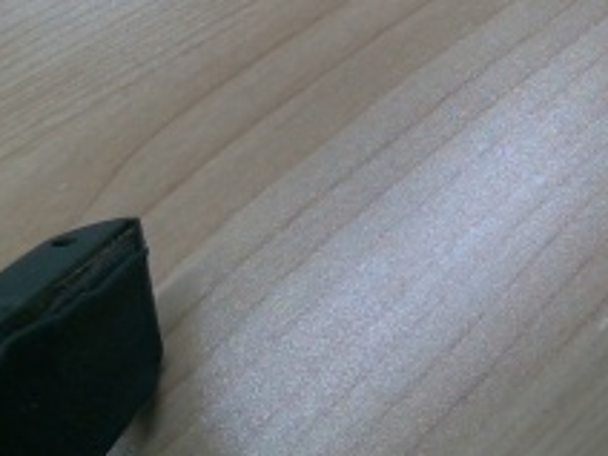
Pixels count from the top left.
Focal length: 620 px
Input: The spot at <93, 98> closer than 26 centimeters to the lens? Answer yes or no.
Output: yes
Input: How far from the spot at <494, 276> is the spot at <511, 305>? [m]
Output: 0.006 meters
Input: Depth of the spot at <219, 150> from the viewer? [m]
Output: 0.117 meters
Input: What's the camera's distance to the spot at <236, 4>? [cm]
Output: 13.1 centimeters
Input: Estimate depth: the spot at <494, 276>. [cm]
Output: 9.9 centimeters
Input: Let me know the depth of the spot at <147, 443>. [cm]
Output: 9.7 centimeters
